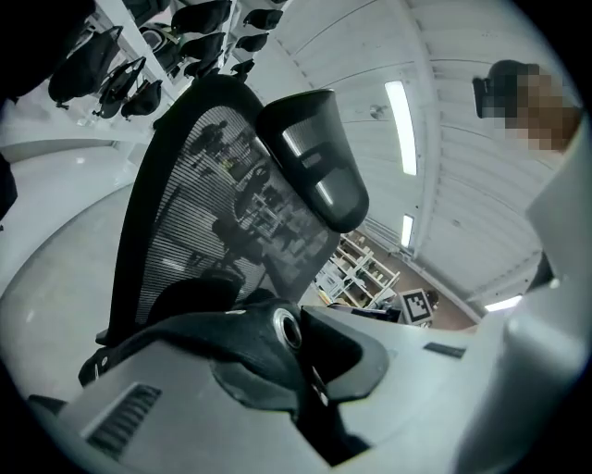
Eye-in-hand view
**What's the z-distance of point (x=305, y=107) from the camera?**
166 millimetres

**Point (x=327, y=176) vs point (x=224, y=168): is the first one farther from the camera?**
Yes

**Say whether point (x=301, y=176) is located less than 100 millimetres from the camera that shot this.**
No

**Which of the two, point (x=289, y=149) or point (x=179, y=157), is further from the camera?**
Point (x=289, y=149)

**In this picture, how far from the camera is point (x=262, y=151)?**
207 millimetres

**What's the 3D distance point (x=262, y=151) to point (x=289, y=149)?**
46 millimetres

